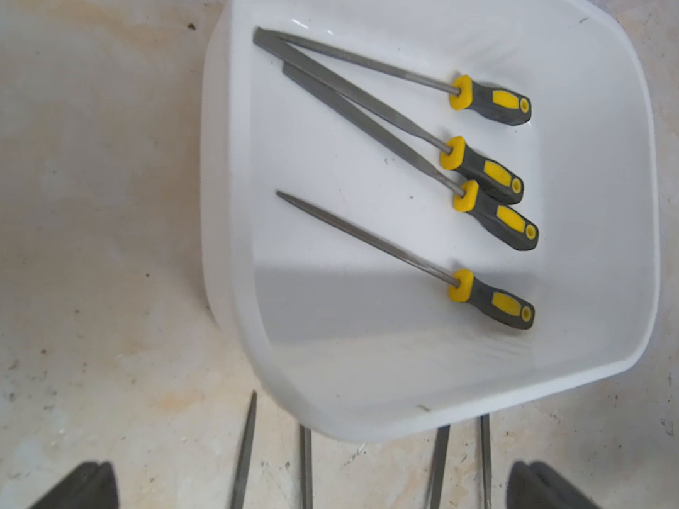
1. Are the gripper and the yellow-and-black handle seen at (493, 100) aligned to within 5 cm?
No
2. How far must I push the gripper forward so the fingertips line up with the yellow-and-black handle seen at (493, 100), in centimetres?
17.4
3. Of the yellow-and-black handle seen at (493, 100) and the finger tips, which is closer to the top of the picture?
The yellow-and-black handle seen at (493, 100)
